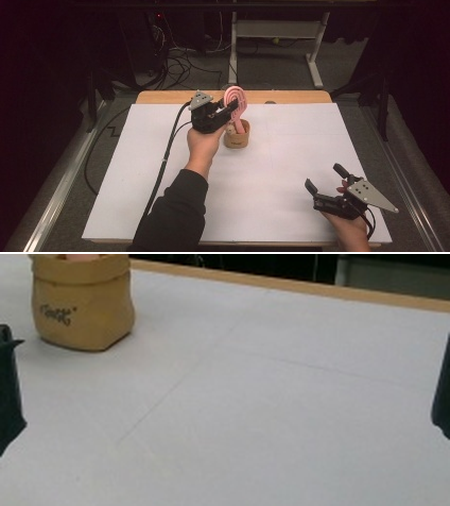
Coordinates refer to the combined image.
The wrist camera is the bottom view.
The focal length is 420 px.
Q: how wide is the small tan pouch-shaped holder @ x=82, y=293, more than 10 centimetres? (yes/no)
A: No.
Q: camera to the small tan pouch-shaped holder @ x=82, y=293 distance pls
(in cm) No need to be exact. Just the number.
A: 32
